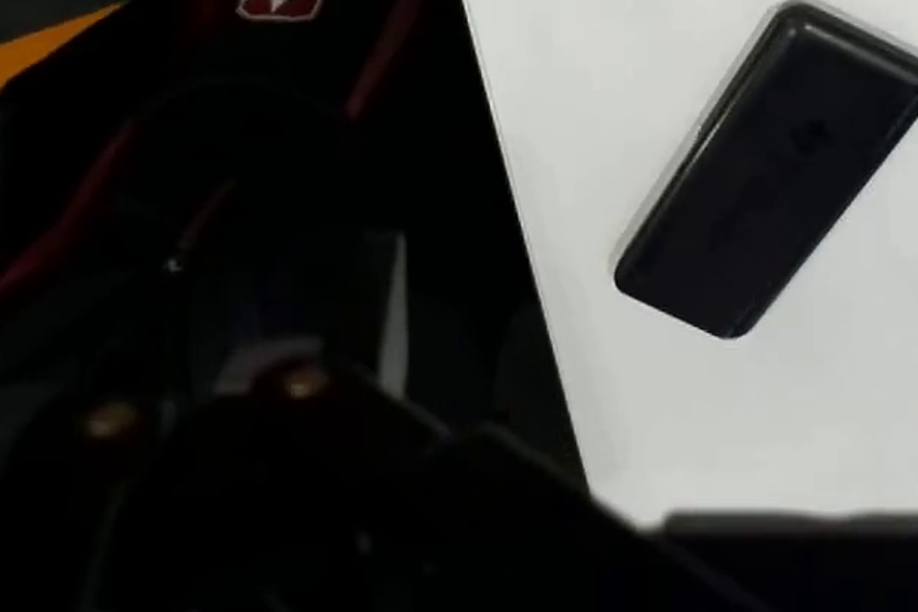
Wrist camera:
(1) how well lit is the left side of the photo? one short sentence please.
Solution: it's very dark, so most details there are hard to make out.
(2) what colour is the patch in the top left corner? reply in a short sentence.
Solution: the patch in the top left corner is orange.
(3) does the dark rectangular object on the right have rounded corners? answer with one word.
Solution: yes
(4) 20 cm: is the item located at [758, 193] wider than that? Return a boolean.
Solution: false
